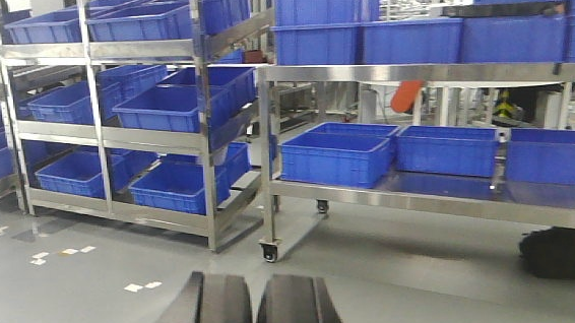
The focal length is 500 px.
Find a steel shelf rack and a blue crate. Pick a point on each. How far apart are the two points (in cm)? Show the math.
Steel shelf rack: at (513, 201), depth ≈ 176.3 cm
Blue crate: at (407, 41), depth ≈ 182.0 cm
Difference in the image plane ≈ 67.6 cm
Depth difference = 182.0 − 176.3 = 5.7 cm
Straight-line distance = √(difference in the image plane² + depth difference²) = √(67.6² + 5.7²) = 67.8 cm
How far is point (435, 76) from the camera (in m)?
1.781
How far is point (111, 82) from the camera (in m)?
2.728
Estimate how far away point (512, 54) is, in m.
1.746
